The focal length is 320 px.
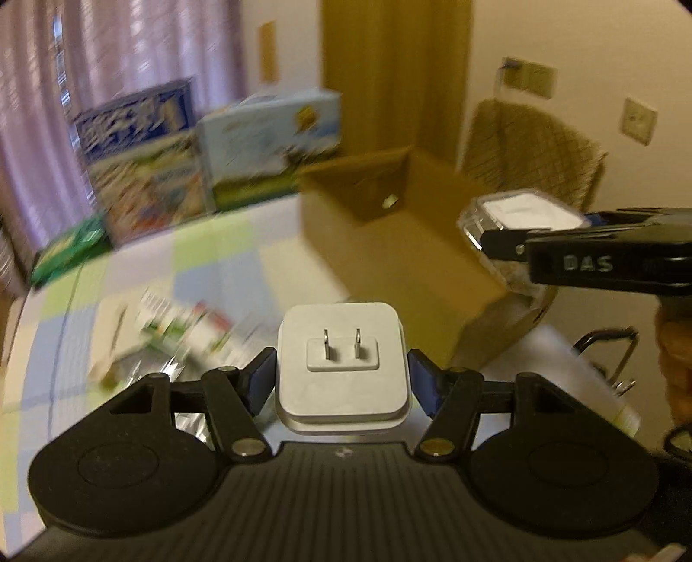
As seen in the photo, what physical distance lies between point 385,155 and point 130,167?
45.0cm

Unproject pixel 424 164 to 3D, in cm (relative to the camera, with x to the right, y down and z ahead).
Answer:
(13.6, -18.8, 50.7)

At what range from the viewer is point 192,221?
587mm

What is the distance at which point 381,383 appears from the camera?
0.428ft

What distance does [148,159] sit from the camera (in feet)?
1.543

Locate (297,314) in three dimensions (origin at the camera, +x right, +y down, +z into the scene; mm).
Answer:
(-22, 18, 151)

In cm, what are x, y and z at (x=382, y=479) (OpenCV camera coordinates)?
(0.7, 3.8, 5.2)

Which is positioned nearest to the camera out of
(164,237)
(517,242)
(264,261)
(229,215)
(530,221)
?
(517,242)

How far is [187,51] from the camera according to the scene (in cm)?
102.0

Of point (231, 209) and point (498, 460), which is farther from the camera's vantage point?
point (231, 209)

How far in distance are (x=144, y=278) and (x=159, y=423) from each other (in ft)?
1.642

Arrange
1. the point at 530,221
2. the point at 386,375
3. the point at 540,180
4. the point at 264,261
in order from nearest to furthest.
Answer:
the point at 386,375, the point at 530,221, the point at 264,261, the point at 540,180

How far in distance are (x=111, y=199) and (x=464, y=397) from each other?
0.629 metres

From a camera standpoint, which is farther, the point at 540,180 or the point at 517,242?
the point at 540,180

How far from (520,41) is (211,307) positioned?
990mm

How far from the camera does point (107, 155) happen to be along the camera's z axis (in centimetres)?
42.1

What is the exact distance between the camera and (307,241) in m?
0.518

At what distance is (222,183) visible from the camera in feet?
1.879

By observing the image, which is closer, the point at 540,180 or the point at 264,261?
the point at 264,261

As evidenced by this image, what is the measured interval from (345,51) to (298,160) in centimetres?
32.0

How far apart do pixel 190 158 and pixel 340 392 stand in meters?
0.540

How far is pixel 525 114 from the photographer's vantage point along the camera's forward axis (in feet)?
2.239

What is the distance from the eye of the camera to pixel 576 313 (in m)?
0.779
